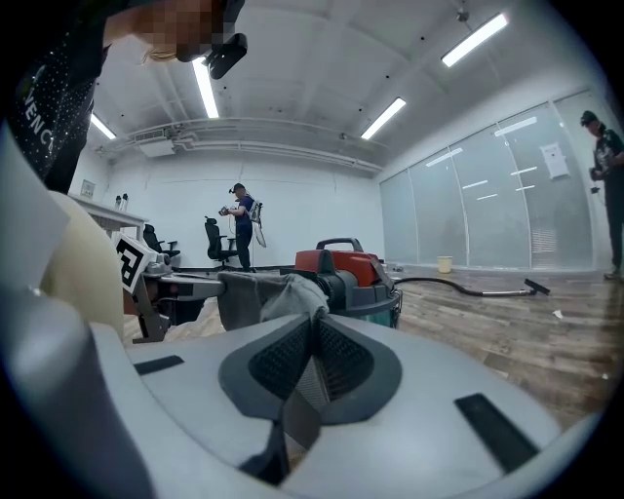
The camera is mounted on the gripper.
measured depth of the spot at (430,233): 2703 mm
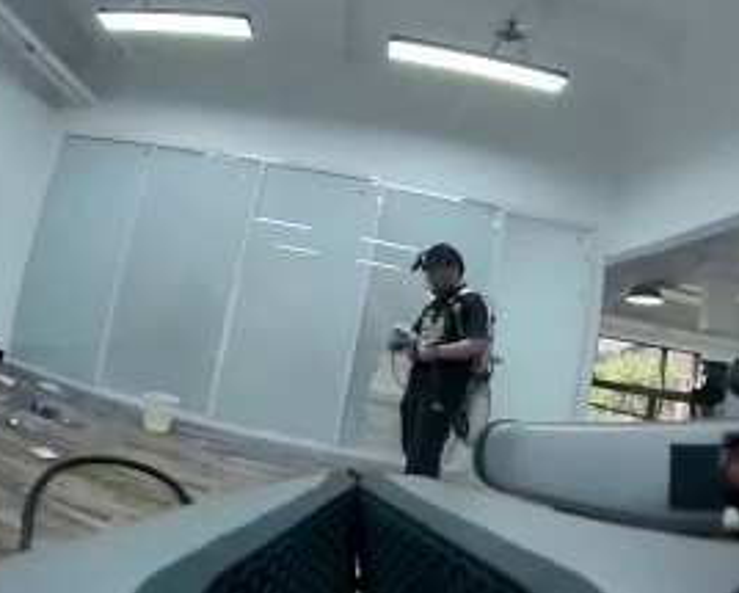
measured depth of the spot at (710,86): 2409 mm
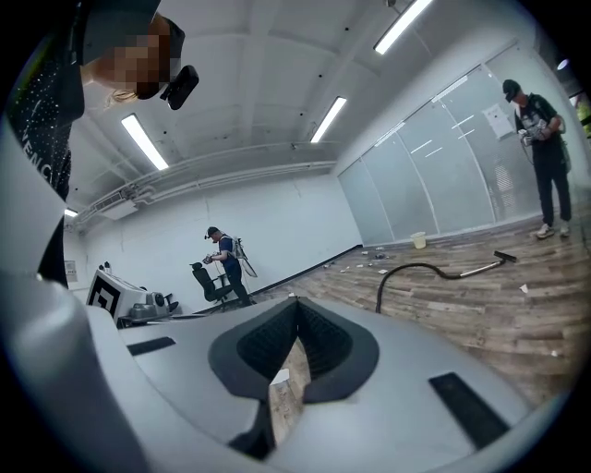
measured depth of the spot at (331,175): 4505 mm
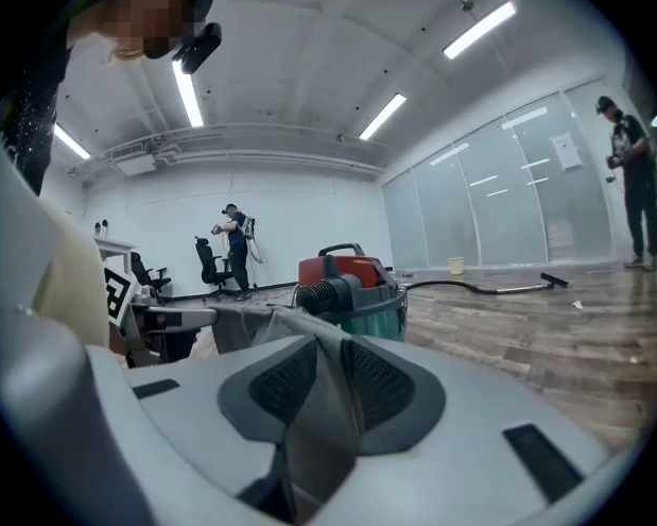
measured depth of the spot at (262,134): 2843 mm
